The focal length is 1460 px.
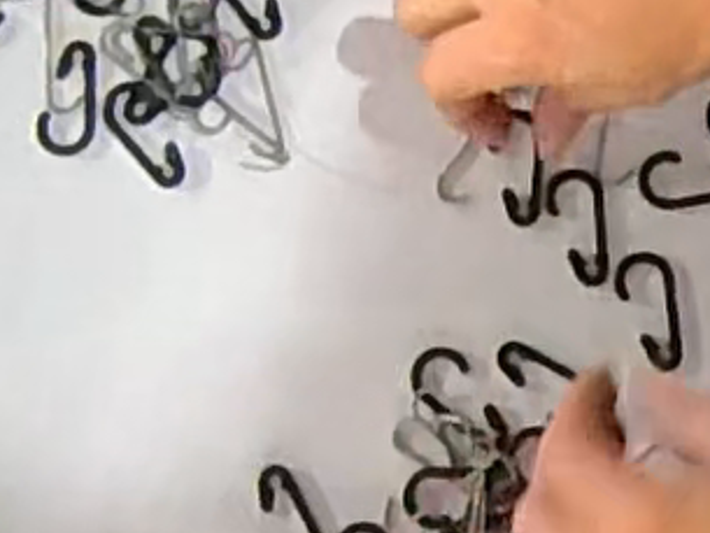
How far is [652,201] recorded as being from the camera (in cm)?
44.6

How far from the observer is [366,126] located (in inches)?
18.11

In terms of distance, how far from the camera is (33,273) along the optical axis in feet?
1.531

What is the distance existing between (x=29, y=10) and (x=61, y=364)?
11.4 cm

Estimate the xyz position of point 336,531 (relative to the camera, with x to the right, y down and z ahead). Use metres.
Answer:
(-0.005, 0.079, 0.444)

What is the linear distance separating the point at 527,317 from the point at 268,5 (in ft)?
0.423

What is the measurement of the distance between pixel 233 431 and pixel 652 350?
0.426 feet

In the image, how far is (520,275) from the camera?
44.8 cm

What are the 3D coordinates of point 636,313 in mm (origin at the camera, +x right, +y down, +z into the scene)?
(86, 14, 442)

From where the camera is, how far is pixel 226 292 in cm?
45.8

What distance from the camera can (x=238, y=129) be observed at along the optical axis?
0.461 m

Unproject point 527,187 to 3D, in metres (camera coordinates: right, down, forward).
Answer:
(0.053, -0.025, 0.451)

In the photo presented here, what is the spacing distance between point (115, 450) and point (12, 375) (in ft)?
0.131

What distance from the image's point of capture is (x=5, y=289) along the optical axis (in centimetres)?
46.7

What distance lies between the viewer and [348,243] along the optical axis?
0.456 meters

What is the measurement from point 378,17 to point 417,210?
2.48 inches

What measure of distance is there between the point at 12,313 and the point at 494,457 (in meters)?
0.156

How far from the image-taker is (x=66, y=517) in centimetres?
45.0
